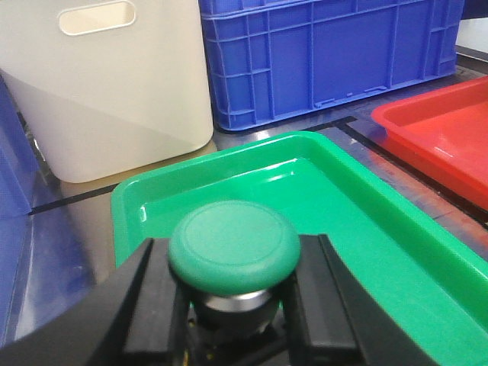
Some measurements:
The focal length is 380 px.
What is the distance between the camera and the green button (centimetres)? Return JSON.
=> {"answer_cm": 10.6}
What gripper opening do I need for the green button (centimetres)? Return JSON.
=> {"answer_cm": 3.7}
